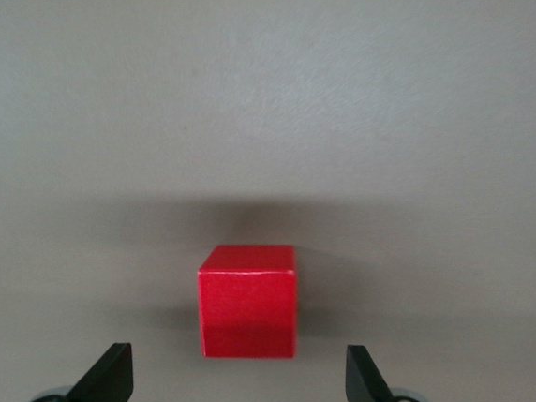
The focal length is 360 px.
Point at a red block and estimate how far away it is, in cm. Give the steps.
Location: (246, 282)
Endpoints: (199, 301), (295, 301)
Size in pixels = 295 - 199 = 96 px
Physical size ≈ 4.8 cm
Distance from the camera = focal length · physical size / size in pixels = 360 · 4.8 / 96 = 18.0 cm
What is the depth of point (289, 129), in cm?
20.9
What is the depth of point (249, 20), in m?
0.199
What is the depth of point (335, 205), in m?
0.216
